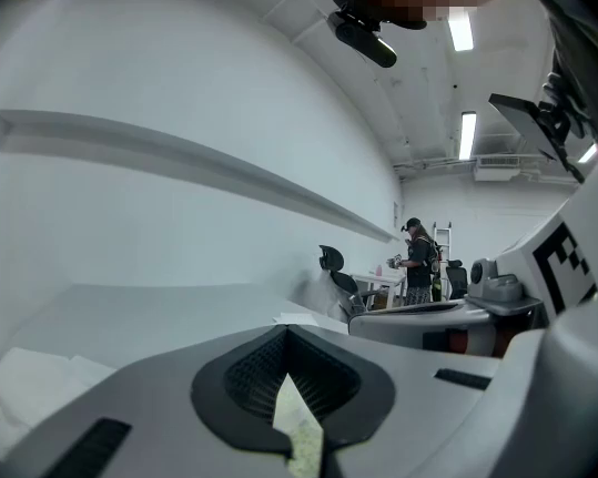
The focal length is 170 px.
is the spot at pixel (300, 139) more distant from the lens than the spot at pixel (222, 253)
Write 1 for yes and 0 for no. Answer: 1
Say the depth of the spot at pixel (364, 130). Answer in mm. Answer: 2208
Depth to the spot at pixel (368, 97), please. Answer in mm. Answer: 1809
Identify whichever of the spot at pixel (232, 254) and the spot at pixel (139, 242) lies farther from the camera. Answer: spot at pixel (232, 254)
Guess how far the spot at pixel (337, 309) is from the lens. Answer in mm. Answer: 1166
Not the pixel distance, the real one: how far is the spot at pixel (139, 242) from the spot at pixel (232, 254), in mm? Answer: 529
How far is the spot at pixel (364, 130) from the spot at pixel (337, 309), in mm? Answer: 2493
